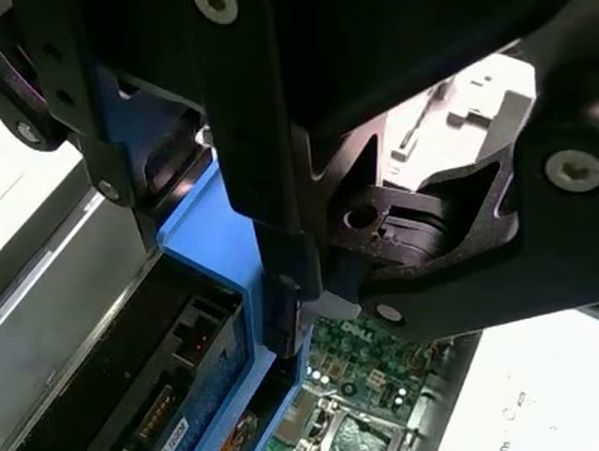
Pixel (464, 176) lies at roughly 10.4 cm from the camera.
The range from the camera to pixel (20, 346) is 37.0 cm.
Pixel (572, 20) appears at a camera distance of 6.6 cm.
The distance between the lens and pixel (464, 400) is 30.4 cm.
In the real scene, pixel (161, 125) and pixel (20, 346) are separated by 30.8 cm, point to point.
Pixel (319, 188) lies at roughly 9.7 cm from the camera.
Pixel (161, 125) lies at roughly 12.0 cm from the camera.
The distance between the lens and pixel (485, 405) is 30.4 cm.
